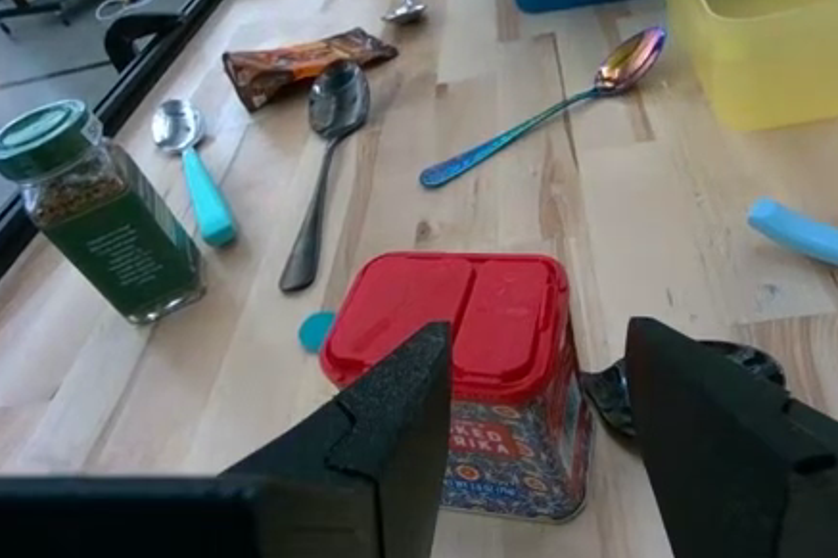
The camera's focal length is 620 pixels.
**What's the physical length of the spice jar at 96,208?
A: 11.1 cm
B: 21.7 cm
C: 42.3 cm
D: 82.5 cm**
A: 11.1 cm

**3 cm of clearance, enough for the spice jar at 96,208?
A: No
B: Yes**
A: No

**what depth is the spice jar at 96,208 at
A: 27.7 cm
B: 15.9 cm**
A: 27.7 cm

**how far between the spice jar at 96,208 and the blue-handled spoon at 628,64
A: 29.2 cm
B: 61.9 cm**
A: 29.2 cm

